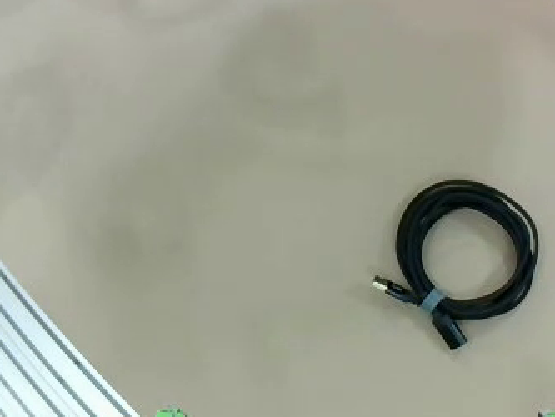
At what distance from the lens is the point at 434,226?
52.4 cm

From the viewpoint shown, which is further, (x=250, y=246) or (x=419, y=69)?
(x=419, y=69)

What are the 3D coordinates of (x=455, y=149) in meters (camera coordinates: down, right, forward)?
(-0.057, 0.164, 0.545)

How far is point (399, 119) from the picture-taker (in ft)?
1.840

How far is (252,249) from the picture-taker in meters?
0.538

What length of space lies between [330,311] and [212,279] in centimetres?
10.8

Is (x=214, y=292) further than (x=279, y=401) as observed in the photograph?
Yes

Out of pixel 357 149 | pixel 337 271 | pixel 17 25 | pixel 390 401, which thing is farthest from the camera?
pixel 17 25

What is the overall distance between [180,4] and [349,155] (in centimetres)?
25.9

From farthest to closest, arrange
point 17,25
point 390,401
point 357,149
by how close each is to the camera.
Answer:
point 17,25
point 357,149
point 390,401

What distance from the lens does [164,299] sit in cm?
53.4

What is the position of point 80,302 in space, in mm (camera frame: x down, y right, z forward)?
(84, -184, 543)

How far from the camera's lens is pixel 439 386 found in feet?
1.574

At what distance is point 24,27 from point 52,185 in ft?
0.716

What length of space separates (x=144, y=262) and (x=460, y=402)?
30.6 centimetres

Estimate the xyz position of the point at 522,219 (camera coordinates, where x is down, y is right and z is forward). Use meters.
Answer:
(0.007, 0.210, 0.495)

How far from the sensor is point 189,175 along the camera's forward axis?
56.8 cm

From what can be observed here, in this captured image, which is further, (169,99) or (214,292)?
(169,99)

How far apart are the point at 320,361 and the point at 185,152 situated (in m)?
0.233

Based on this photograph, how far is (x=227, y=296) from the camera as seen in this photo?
52.8cm

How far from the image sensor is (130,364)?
518mm

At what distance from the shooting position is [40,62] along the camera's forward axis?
25.11 inches

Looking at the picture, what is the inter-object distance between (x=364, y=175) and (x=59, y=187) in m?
0.299
